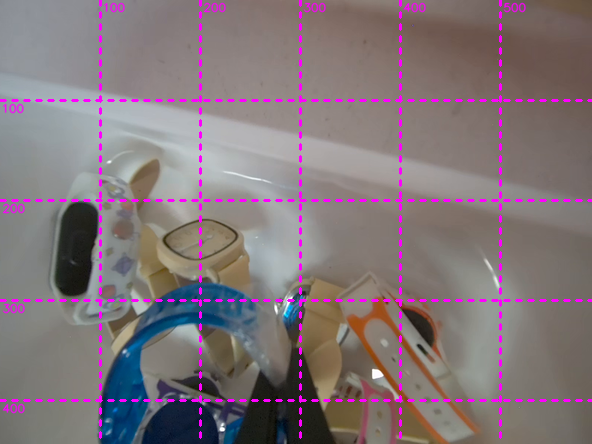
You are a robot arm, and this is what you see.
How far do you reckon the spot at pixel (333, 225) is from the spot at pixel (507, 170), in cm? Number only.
7.1

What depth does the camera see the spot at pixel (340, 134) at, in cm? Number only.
10.9

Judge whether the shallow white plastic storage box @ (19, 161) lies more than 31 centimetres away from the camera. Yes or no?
No

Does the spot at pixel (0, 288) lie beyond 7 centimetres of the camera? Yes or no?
Yes

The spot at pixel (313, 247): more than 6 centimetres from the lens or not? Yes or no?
Yes

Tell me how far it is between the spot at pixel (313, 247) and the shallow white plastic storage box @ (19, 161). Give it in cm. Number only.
17.6

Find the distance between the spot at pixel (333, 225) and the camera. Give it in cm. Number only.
11.7

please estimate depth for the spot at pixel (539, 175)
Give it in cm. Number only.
10.1

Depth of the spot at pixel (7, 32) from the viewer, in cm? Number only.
12.7

